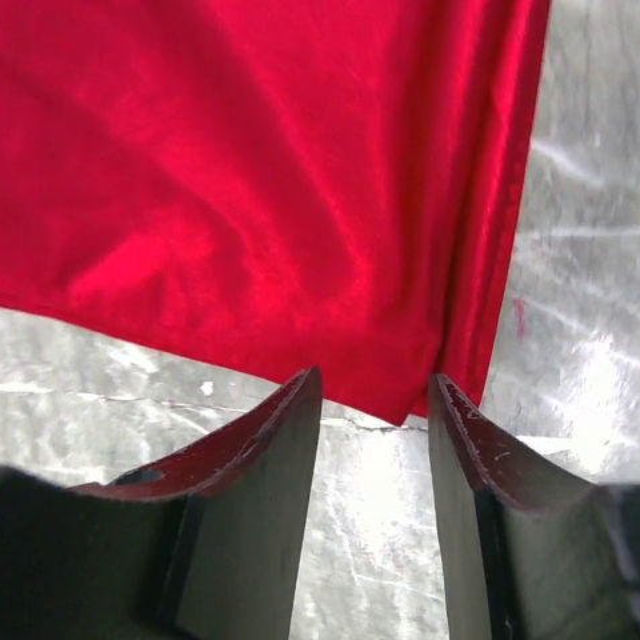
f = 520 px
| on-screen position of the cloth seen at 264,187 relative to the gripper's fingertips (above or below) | above |
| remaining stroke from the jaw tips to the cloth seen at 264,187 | 0.088 metres |
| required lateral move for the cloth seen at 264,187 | left |
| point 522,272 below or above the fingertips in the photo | above |
